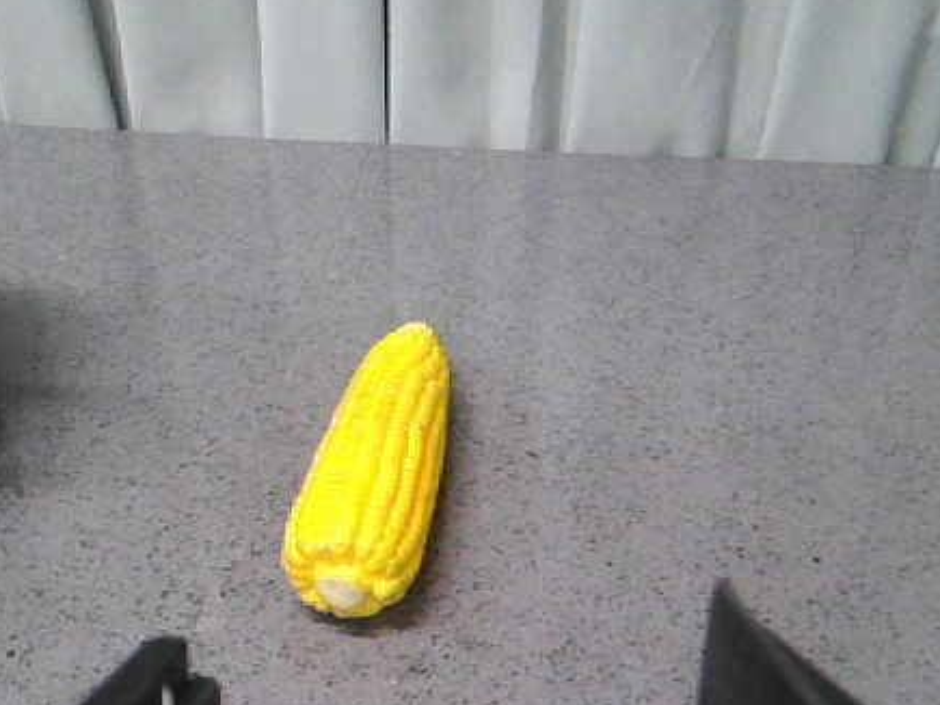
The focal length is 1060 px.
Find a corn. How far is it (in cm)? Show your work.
Pixel: (364, 504)
Opposite edges: (319, 449), (436, 488)
Apparent size = √((436 − 319)² + (488 − 449)²) = 123 px
True size ≈ 4.8 cm
Distance from the camera = focal length × true size ÷ apparent size = 1060 × 4.8 ÷ 123 = 41.4 cm
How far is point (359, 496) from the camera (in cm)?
38.4
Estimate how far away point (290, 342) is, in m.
0.56
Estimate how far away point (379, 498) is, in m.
0.39
